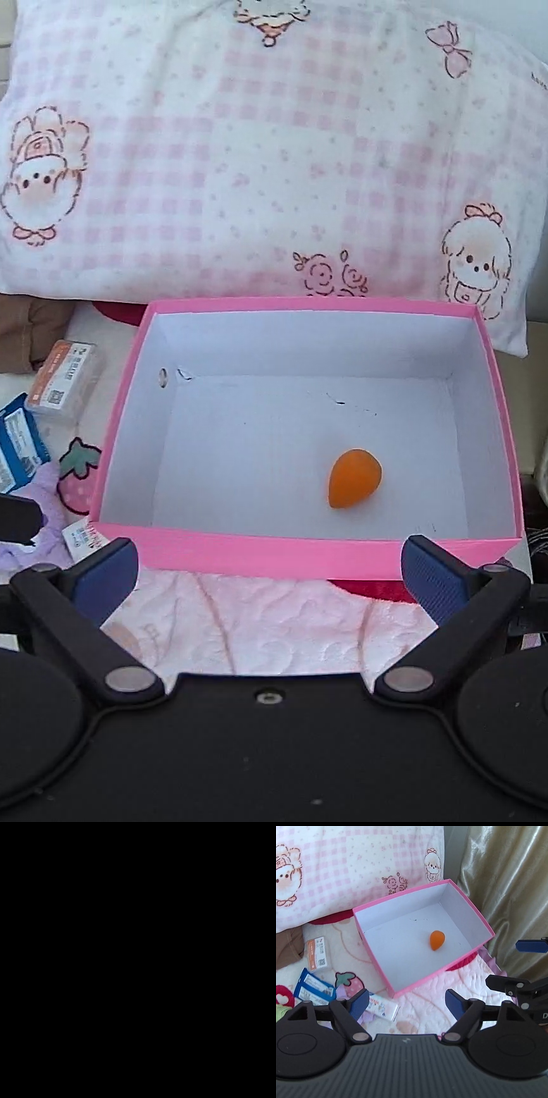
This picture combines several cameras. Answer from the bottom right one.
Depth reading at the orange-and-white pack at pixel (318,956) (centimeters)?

33.2 cm

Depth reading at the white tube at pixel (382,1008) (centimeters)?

33.5 cm

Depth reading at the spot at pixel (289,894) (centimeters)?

23.7 cm

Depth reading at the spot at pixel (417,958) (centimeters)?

41.2 cm

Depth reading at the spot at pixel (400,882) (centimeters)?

42.5 cm

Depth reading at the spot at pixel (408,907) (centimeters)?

42.4 cm

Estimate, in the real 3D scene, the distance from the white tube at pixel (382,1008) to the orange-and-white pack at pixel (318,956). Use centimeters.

19.9 cm

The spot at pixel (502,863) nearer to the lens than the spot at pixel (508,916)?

Yes

